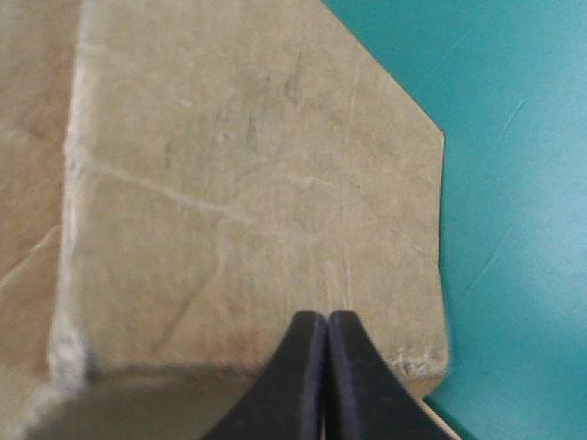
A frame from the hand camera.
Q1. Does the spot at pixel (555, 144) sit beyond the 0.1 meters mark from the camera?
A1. yes

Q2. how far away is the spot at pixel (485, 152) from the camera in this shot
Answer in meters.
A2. about 0.237 meters

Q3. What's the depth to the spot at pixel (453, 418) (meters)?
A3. about 0.229 meters

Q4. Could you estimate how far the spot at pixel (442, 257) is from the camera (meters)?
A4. about 0.241 meters

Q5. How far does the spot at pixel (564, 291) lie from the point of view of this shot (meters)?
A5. about 0.214 meters

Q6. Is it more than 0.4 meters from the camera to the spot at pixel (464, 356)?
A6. no

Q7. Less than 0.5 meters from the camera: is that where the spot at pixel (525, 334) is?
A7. yes

